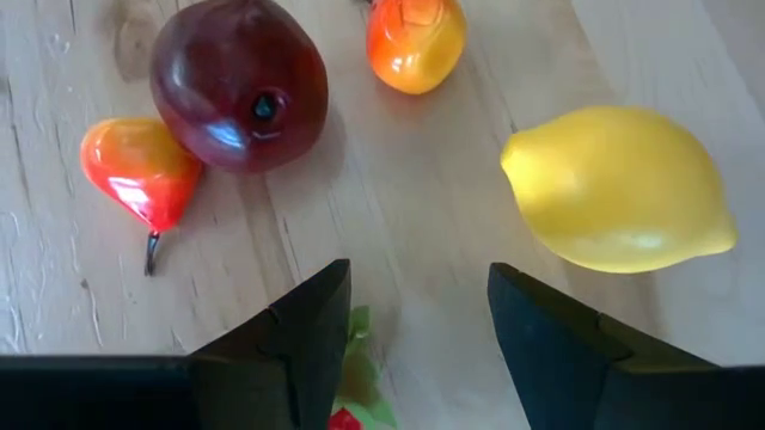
If something were placed exactly halfway between the dark maroon fruit at pixel column 239, row 83 and the yellow lemon, would it appear to the left of the dark maroon fruit at pixel column 239, row 83?
(A) yes
(B) no
Answer:
(B) no
If the arms must not cross, with one working from the image's left and the other from its right, which object goes to the right arm, the yellow lemon or the red-orange pear?
(A) the red-orange pear
(B) the yellow lemon
Answer:
(B) the yellow lemon
If one person said the dark maroon fruit at pixel column 239, row 83 is left of the orange fruit at pixel column 416, row 43 and another said the orange fruit at pixel column 416, row 43 is left of the dark maroon fruit at pixel column 239, row 83, which claim would be wrong, the first claim or the second claim?
(A) the first claim
(B) the second claim
Answer:
(B) the second claim
Measuring horizontal pixel position from the image's left edge, is the orange fruit at pixel column 416, row 43 farther from that edge than the red-orange pear?
(A) yes
(B) no
Answer:
(A) yes
Turn the image a quarter turn anticlockwise: which of the yellow lemon or the dark maroon fruit at pixel column 239, row 83 is then nearer the left-hand edge?
(A) the yellow lemon
(B) the dark maroon fruit
Answer:
(B) the dark maroon fruit
